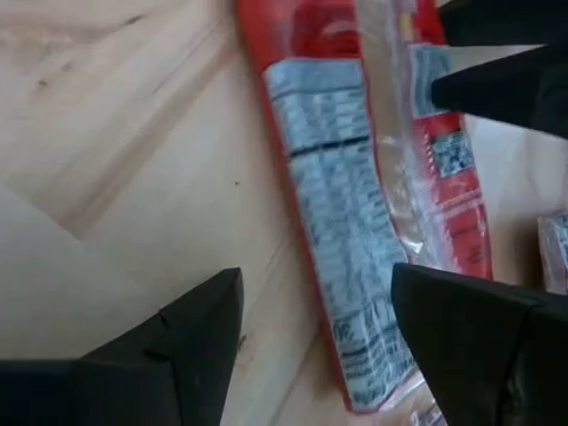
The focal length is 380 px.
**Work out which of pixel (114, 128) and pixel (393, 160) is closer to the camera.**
Pixel (114, 128)

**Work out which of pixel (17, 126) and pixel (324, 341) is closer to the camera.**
Pixel (17, 126)

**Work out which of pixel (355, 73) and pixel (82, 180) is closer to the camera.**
Pixel (82, 180)

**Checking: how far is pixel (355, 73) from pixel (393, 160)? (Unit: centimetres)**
About 3.4 cm

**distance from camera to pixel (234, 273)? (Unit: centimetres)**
About 10.0 cm

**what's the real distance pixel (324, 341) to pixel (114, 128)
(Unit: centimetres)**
About 9.5 cm

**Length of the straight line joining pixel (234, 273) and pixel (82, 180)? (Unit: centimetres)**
About 4.4 cm

